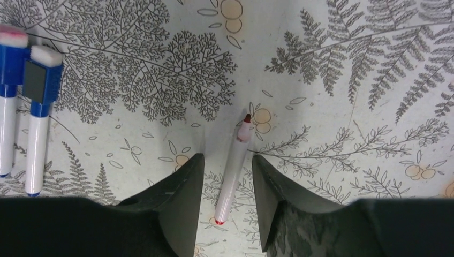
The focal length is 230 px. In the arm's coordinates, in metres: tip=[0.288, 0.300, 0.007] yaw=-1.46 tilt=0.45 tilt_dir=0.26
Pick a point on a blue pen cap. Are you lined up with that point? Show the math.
Blue pen cap: pixel (13, 54)
Where the gripper would land: (228, 159)
Offset right in the picture: about -0.108 m
Offset up in the picture: about 0.066 m
Picture right, in the arm's axes = (cos(yaw), sin(yaw)) = (cos(-1.46), sin(-1.46)) = (0.111, -0.994)
Picture up, in the arm's axes = (-sin(yaw), cos(yaw)) = (0.994, 0.111)
Move = offset right * picture right + offset up * picture up = -0.108 * (0.111, -0.994) + 0.066 * (0.994, 0.111) = (0.054, 0.115) m
Goal = tip + move = (0.288, 0.300) + (0.054, 0.115) = (0.342, 0.415) m
Distance to move = sqrt(0.054^2 + 0.115^2) = 0.127 m
Lined up (within 0.02 m)? 0.127 >= 0.02, so no
